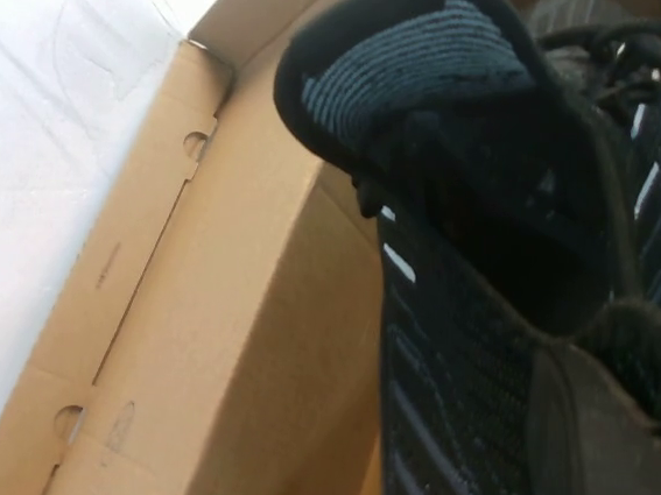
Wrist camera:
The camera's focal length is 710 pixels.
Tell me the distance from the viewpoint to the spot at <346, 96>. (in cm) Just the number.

15.1

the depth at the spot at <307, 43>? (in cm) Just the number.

14.1

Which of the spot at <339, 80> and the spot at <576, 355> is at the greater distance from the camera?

spot at <339, 80>

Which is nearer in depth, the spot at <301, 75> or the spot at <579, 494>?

spot at <579, 494>

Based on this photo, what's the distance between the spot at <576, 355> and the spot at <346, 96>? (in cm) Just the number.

7.4

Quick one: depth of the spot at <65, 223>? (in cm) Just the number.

43.4

